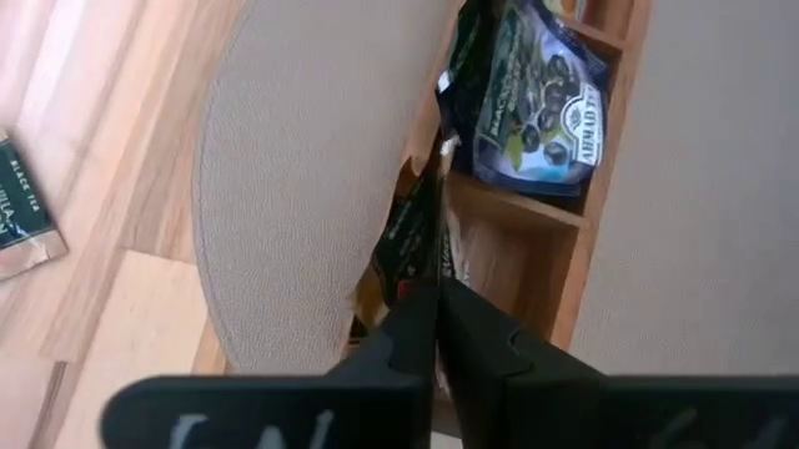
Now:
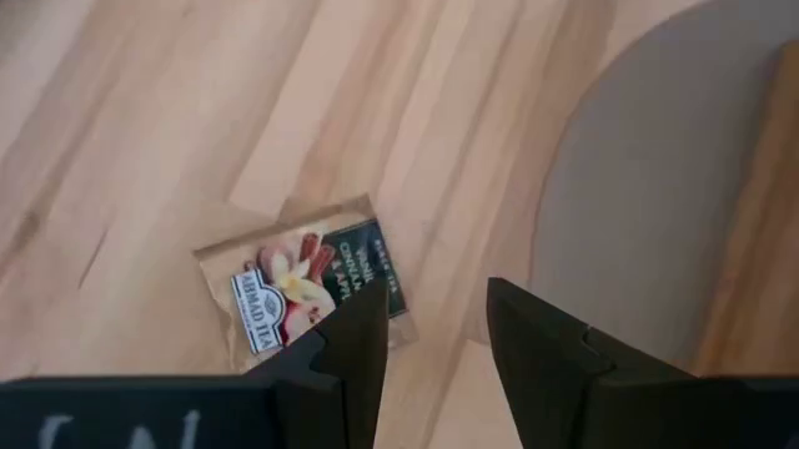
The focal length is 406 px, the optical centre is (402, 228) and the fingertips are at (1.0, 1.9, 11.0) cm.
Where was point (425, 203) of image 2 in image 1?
[73, 120]
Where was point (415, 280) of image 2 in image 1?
[64, 196]
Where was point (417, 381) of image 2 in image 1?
[71, 293]
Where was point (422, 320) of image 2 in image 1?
[74, 233]
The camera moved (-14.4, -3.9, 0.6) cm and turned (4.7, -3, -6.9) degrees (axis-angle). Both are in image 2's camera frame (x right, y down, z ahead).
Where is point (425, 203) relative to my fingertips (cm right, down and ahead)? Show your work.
Match in image 1: (73, 120)
Lens distortion: small
With the camera's turn undone = (73, 120) rotated by (-4.7, 3, 6.9) degrees = (125, 123)
Disparity in x = 125 − 425 = -300 px
Pixels from centre = 125 − 402 = -277 px
Depth = (focal length × move right − pixels from centre × move ahead) / disparity = (406 × (-14.4) − (-277) × 0.6) / (-300) = (-5846.4 − (-166.2)) / (-300) = -5680.2 / (-300) = 18.9 cm
Right of the camera = (x − centre x) × depth / focal length = (425 − 402) × 18.9 / 406 = 1.1 cm
Down from the camera = (y − centre y) × depth / focal length = (203 − 228) × 18.9 / 406 = -1.2 cm
Offset = (right, down, depth) − fingertips = (1.1, -1.2, 18.9) − (1.0, 1.9, 11.0) = (0.1, -3.1, 7.9) cm
Would closing now pinch that exact spot? no
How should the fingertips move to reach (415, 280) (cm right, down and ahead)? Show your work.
Match in image 1: (64, 196)
Lens distortion: small
With the camera's turn undone = (64, 196) rotated by (-4.7, 3, 6.9) degrees = (105, 193)
Disparity in x = 105 − 415 = -310 px
Pixels from centre = 105 − 402 = -297 px
Depth = (focal length × move right − pixels from centre × move ahead) / disparity = (406 × (-14.4) − (-297) × 0.6) / (-310) = (-5846.4 − (-178.2)) / (-310) = -5668.2 / (-310) = 18.3 cm
Right of the camera = (x − centre x) × depth / focal length = (415 − 402) × 18.3 / 406 = 0.6 cm
Down from the camera = (y − centre y) × depth / focal length = (280 − 228) × 18.3 / 406 = 2.3 cm
Offset = (right, down, depth) − fingertips = (0.6, 2.3, 18.3) − (1.0, 1.9, 11.0) = (-0.4, 0.4, 7.3) cm
Would closing now pinch that exact spot? no
